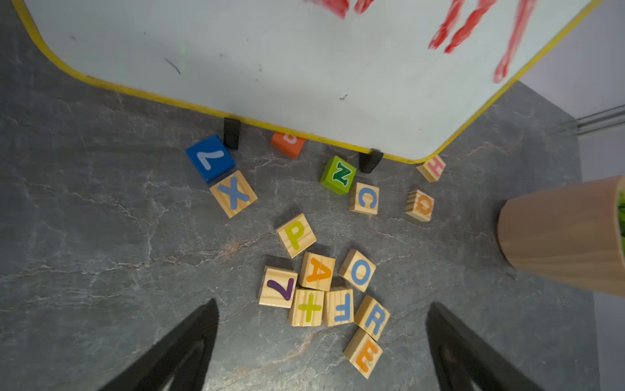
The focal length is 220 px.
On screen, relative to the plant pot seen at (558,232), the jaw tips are lower.
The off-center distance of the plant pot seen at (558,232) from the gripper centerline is 30 centimeters right.
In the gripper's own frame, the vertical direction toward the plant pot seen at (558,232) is down.
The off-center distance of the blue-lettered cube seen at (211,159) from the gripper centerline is 9 centimeters left.
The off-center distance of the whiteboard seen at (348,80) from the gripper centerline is 3 centimeters right.
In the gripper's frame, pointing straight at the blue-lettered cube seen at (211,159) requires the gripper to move up.
